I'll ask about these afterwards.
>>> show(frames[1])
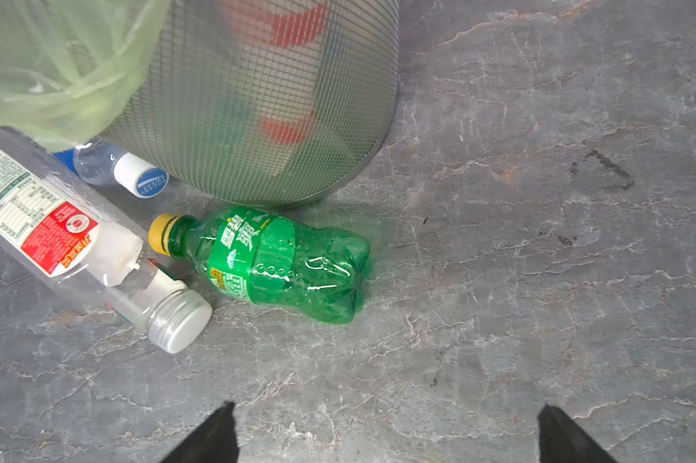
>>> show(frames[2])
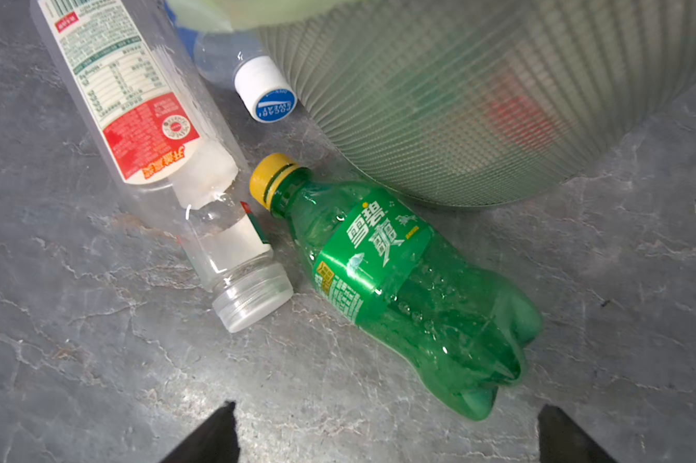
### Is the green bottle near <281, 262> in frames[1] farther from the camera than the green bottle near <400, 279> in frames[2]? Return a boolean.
true

